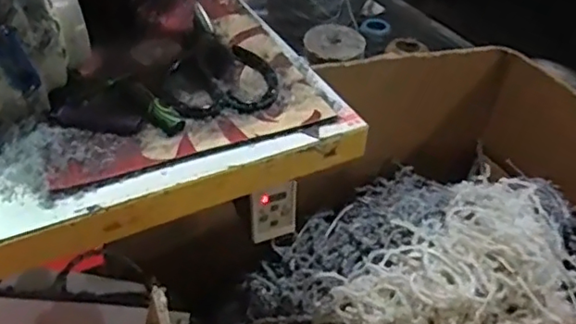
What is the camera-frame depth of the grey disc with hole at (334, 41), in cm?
105.3
